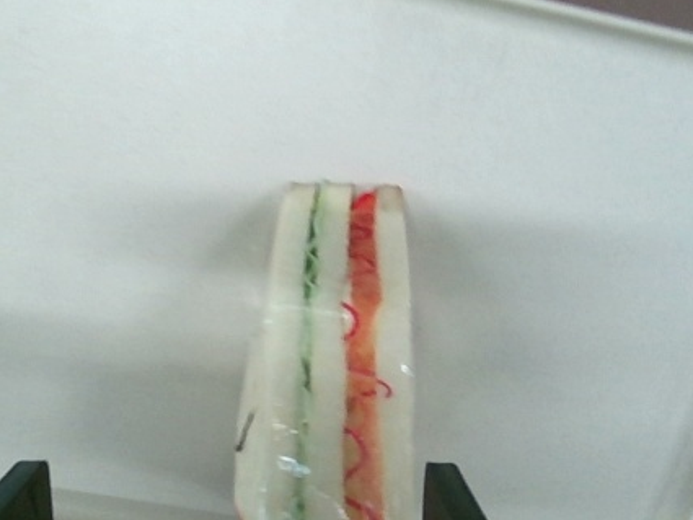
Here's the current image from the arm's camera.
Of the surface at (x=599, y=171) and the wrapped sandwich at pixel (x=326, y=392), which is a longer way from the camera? The surface at (x=599, y=171).
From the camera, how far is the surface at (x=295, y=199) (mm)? 255 mm.
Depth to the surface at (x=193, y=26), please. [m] 0.239 m.
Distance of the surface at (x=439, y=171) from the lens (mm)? 265 mm.
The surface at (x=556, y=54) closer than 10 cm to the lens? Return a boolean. False
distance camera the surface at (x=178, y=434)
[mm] 283 mm.
